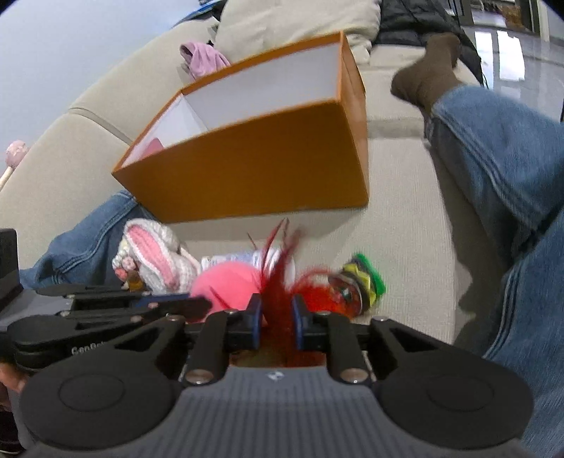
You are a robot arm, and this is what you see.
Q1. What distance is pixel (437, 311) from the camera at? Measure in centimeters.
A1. 18.0cm

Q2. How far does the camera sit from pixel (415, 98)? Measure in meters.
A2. 0.323m

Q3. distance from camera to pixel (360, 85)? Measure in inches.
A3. 12.7in

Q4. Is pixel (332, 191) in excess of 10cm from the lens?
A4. yes

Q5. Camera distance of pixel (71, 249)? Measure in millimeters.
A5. 289mm

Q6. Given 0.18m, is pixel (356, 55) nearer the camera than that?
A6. no

